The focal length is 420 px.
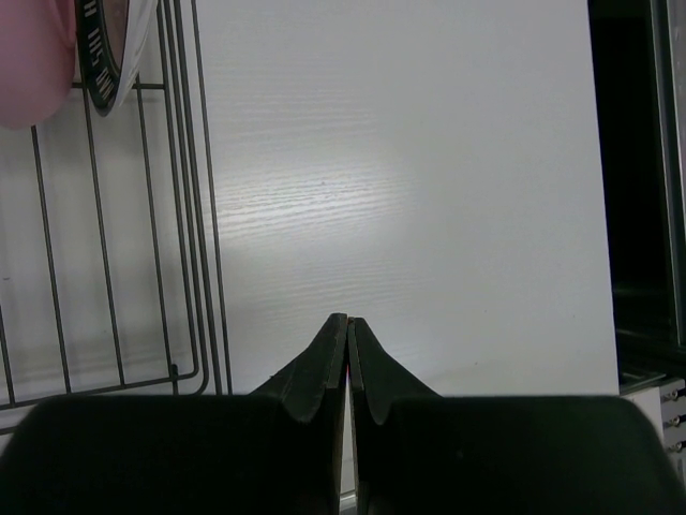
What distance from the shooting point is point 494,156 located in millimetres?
381

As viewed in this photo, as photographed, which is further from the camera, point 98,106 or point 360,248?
point 360,248

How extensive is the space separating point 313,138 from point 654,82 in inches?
19.41

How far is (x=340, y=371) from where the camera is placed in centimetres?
9.3

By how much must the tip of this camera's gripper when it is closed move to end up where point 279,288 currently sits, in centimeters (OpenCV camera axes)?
(-5.2, -0.2, 17.3)

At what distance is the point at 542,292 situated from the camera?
0.404m

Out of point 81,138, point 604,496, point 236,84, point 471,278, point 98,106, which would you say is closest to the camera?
point 604,496

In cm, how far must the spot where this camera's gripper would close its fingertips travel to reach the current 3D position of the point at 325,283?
18.6

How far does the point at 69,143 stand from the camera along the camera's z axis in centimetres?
27.3

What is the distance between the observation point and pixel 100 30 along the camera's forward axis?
247 millimetres

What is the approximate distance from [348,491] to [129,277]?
0.795ft

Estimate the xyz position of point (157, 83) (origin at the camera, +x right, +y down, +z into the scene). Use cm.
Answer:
(-13.4, -12.4, 28.9)

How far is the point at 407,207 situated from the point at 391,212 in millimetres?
15

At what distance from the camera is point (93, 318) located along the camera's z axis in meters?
0.282

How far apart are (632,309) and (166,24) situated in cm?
68.4

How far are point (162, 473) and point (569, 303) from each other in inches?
17.71

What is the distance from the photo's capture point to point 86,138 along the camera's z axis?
27.7 centimetres

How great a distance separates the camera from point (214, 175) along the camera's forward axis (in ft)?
0.997

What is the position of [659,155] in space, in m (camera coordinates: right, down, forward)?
(0.406, -0.141, 0.548)

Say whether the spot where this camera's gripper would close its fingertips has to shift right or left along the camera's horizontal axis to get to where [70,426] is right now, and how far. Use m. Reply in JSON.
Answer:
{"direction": "left", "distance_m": 0.019}

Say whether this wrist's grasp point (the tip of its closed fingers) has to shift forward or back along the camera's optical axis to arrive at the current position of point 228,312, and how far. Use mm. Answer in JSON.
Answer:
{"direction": "forward", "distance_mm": 162}

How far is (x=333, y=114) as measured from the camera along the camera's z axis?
0.331 m

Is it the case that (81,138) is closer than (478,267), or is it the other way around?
(81,138)

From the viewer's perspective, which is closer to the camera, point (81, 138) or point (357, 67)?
point (81, 138)

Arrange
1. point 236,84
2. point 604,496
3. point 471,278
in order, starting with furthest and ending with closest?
1. point 471,278
2. point 236,84
3. point 604,496

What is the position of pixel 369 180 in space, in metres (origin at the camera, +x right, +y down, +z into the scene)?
(0.015, -0.066, 0.343)

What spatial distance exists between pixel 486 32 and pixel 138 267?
349 millimetres
